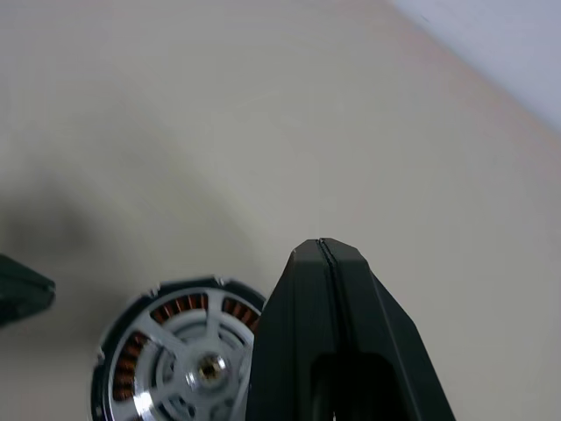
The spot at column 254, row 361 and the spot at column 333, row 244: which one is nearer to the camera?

The spot at column 254, row 361

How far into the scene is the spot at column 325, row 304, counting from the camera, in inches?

About 2.6 in

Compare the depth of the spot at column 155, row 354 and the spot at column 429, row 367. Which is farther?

The spot at column 155, row 354

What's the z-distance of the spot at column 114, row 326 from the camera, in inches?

About 5.8 in

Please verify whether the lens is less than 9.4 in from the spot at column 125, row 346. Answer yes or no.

Yes

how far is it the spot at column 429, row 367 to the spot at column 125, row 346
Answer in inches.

About 5.0 in

